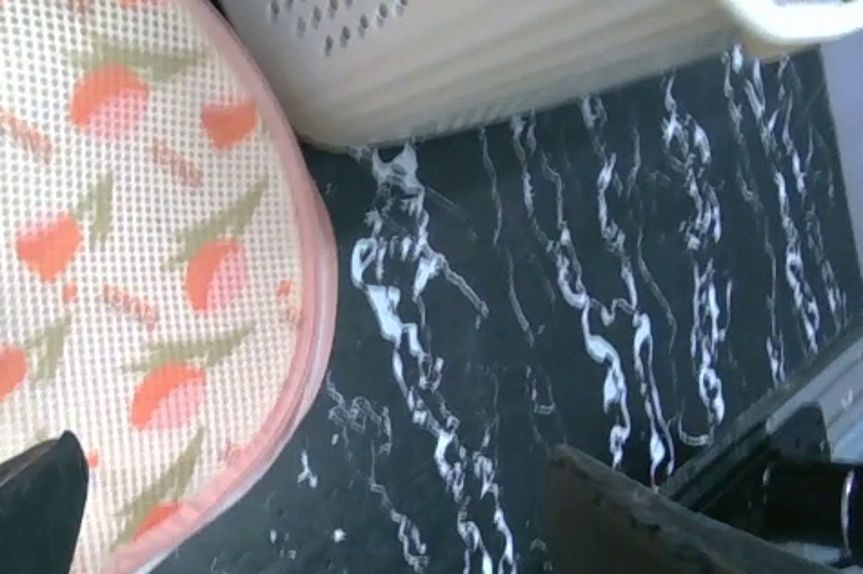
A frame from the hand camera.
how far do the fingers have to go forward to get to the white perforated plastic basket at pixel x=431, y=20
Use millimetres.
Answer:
Approximately 149 mm.
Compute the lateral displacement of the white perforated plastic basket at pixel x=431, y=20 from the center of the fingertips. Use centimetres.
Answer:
3.5 cm to the right to line up with the white perforated plastic basket at pixel x=431, y=20.
